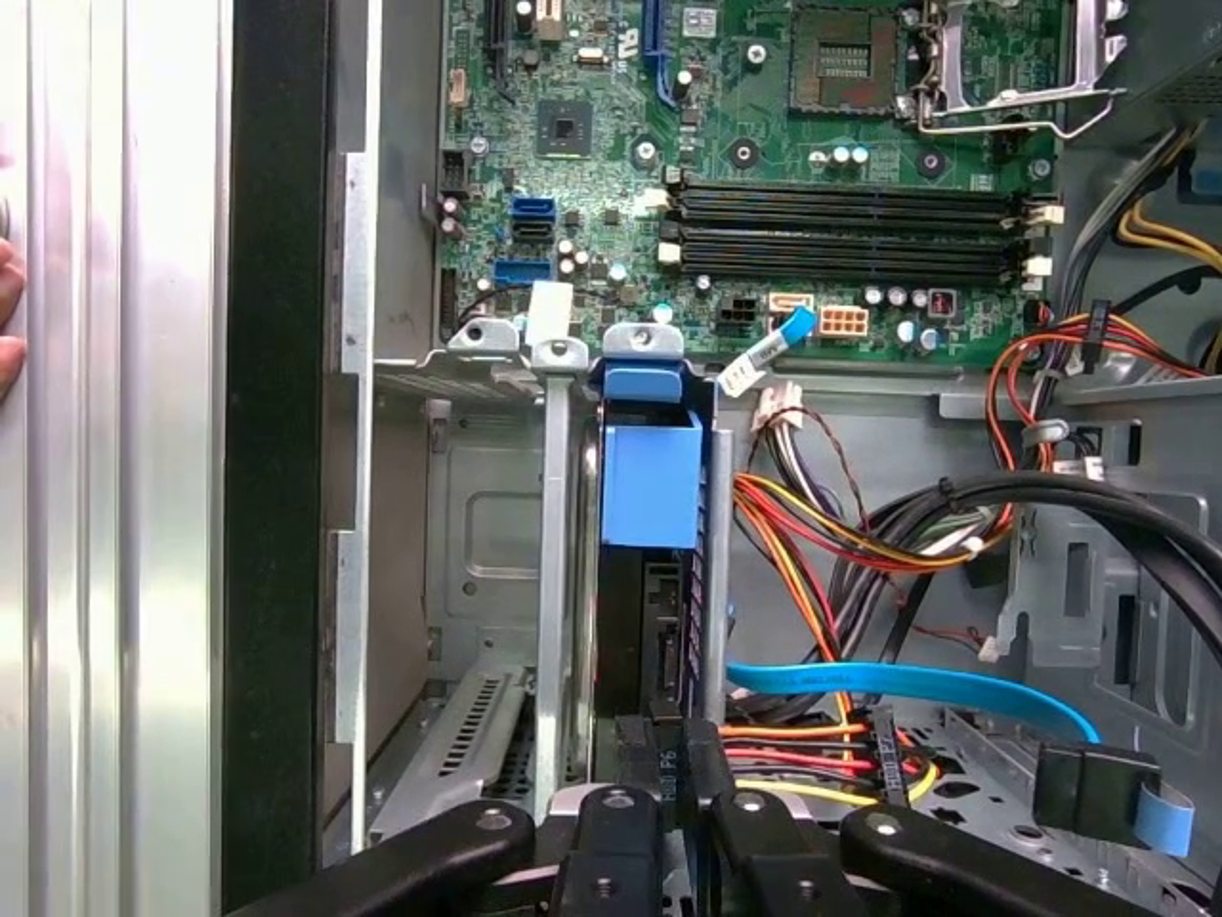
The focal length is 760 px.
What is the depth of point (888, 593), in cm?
31.6
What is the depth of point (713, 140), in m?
0.297
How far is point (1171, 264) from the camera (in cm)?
30.8
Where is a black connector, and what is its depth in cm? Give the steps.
Pixel: (1089, 784)
Edge pixels: (1085, 836), (1104, 747)
Span in the image = sqrt((1104 - 1085)^2 + (836 - 747)^2) = 91 px
Real span ≈ 1.5 cm
Depth = focal length * real span / span in the image = 760 * 1.5 / 91 = 12.5 cm
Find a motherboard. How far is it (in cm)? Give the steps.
Pixel: (718, 167)
Edge pixels: (442, 170), (1053, 186)
Span in the image = sqrt((1053 - 442)^2 + (186 - 170)^2) = 611 px
Real span ≈ 24.1 cm
Depth = focal length * real span / span in the image = 760 * 24.1 / 611 = 30.0 cm
